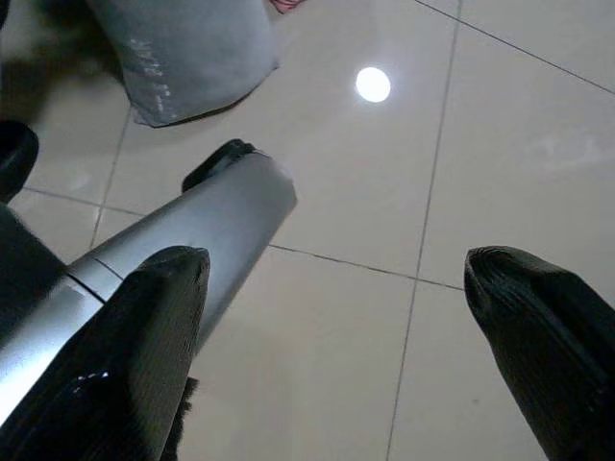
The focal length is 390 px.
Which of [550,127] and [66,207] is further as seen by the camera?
[550,127]

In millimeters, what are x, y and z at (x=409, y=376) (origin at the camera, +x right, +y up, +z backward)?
(193, -277, -727)

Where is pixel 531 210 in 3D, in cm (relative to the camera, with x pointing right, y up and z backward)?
(49.3, 3.7, -85.5)

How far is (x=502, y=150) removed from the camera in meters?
0.843

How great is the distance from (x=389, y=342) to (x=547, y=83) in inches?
27.32

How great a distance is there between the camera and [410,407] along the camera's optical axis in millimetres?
724

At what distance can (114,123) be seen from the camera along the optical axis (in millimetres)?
600

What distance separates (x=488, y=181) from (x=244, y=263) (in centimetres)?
75.3

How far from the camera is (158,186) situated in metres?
0.610

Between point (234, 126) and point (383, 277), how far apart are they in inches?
14.82

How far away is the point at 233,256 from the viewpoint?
20.4cm

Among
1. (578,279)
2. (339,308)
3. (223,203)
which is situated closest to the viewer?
(578,279)

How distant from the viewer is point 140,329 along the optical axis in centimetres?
6.5

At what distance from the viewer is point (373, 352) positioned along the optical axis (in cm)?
70.7

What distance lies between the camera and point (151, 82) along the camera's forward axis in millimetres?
523

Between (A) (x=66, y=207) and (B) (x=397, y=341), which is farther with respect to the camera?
(B) (x=397, y=341)

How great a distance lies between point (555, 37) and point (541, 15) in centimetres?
6.1

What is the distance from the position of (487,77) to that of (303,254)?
0.570 meters

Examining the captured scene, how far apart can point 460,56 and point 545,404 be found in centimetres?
89.8

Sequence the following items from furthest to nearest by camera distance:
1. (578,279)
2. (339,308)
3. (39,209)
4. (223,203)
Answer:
(339,308) → (39,209) → (223,203) → (578,279)

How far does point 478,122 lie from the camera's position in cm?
82.8

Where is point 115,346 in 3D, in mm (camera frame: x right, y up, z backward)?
(-30, -19, -62)

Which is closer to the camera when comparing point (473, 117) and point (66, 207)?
point (66, 207)
